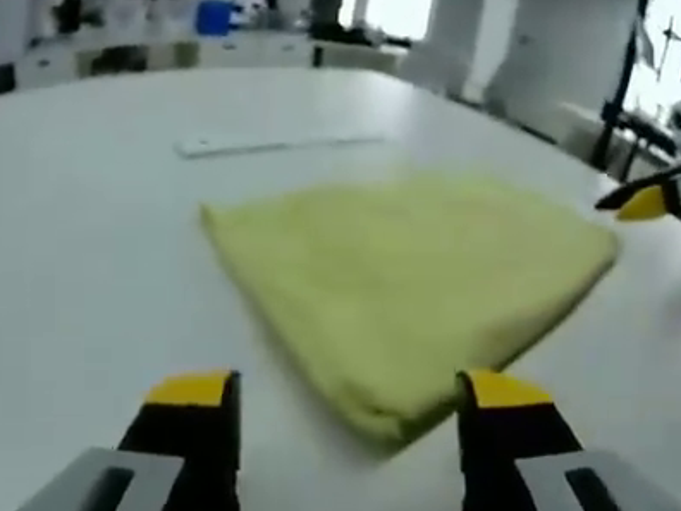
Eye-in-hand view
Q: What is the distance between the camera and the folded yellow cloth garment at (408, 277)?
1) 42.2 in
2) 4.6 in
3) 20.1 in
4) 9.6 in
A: 4
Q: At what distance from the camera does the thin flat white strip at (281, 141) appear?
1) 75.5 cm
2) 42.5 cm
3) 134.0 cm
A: 2
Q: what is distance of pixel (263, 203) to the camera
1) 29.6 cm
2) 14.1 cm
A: 1
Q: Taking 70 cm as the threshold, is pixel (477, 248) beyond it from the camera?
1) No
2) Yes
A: 1
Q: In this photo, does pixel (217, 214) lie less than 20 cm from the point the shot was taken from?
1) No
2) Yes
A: 1
